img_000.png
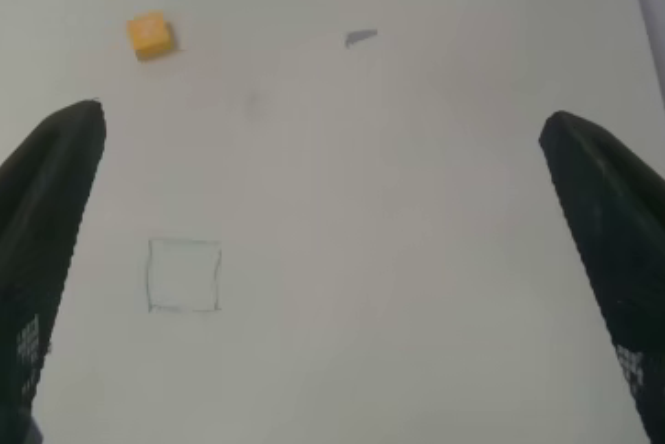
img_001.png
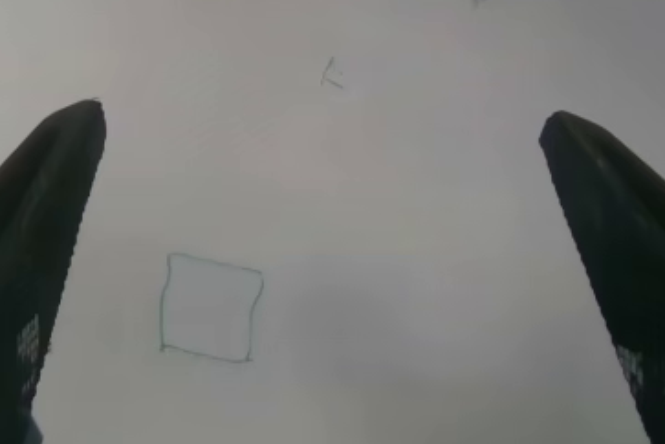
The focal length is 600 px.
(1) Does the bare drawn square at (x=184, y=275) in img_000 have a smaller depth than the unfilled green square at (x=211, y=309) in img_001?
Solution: No.
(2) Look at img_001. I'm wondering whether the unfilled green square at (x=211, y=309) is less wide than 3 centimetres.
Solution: No.
